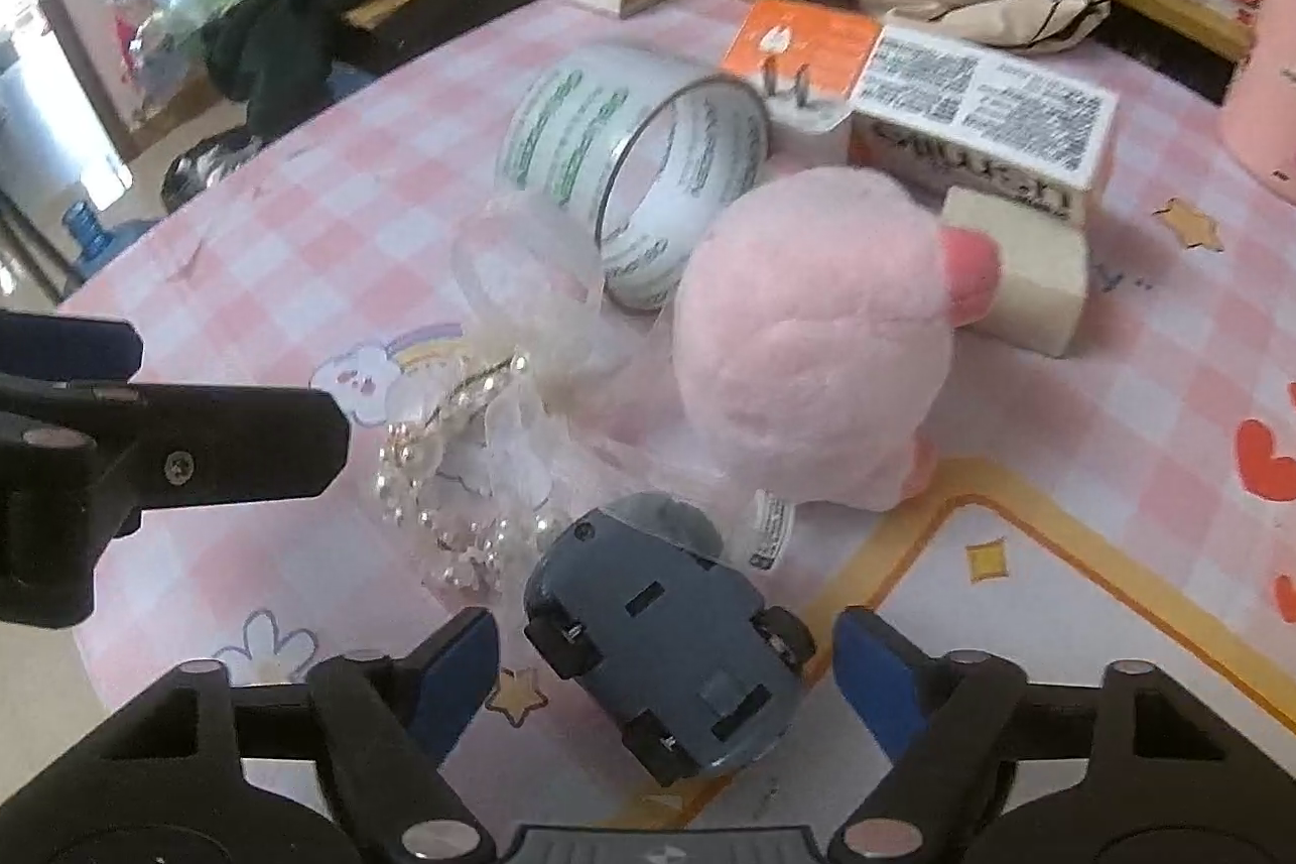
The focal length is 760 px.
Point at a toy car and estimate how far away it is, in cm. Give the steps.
Location: (664, 639)
Opposite edges: (567, 526), (771, 747)
Apparent size = √((771 - 567)² + (747 - 526)²) = 301 px
Physical size ≈ 6.4 cm
Distance from the camera = focal length × physical size / apparent size = 760 × 6.4 / 301 = 16.2 cm
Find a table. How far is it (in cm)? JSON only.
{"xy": [284, 256], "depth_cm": 29.6}
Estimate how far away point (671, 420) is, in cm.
23.0
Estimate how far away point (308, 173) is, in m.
0.33
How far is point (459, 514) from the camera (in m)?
0.22
